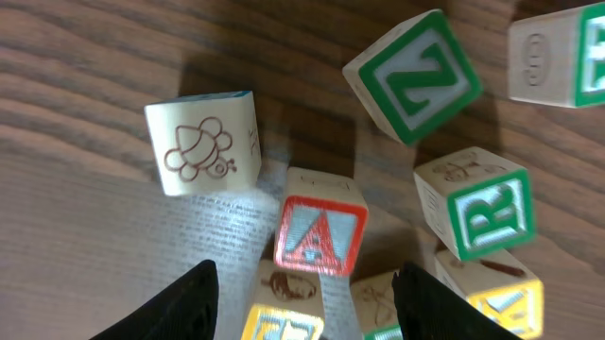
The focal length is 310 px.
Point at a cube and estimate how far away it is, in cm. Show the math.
Location: (286, 301)
Edges: (250, 298), (324, 316)
Size in the image = sqrt((324 - 250)**2 + (316 - 298)**2) = 76 px
Physical size ~ 3.0 cm
Distance = focal length * physical size / size in the image = 310 * 3.0 / 76 = 12.2 cm
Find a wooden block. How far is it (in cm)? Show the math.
Location: (324, 208)
Edges: (282, 215), (362, 231)
Size in the image = sqrt((362 - 282)**2 + (231 - 215)**2) = 82 px
Physical size ~ 2.8 cm
Distance = focal length * physical size / size in the image = 310 * 2.8 / 82 = 10.6 cm
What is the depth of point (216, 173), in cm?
9.8
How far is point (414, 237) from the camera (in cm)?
14.4
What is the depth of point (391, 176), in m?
0.134
